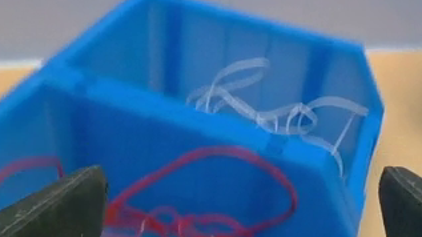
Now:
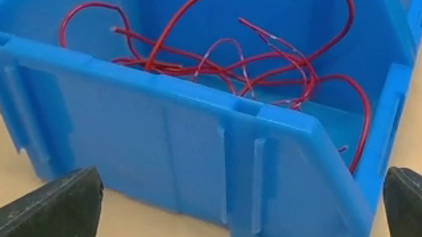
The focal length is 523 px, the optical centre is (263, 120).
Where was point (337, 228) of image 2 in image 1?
out of view
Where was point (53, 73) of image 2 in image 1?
out of view
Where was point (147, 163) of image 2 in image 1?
out of view
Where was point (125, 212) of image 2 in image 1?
out of view
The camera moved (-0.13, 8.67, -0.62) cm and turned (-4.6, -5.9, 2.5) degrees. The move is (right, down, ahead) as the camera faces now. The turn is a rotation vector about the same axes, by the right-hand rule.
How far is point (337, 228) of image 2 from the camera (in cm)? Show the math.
In image 1: out of view, so can't triangulate
Depth by eye ≈ 26.8 cm
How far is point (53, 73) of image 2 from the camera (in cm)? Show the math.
In image 1: out of view, so can't triangulate
Depth by eye ≈ 25.3 cm
